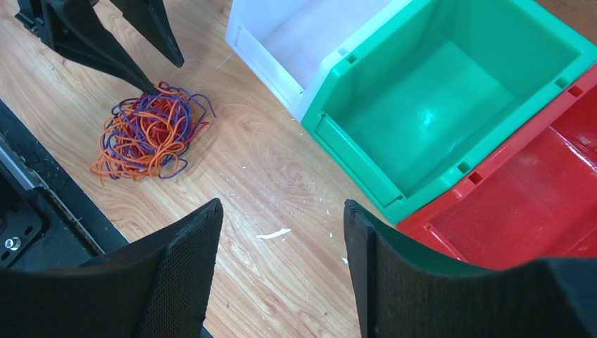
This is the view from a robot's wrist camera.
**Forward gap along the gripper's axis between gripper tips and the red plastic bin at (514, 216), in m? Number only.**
0.056

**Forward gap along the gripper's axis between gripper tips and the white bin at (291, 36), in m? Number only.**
0.237

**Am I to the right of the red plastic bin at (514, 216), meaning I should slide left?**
no

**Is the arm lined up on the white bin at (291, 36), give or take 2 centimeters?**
no

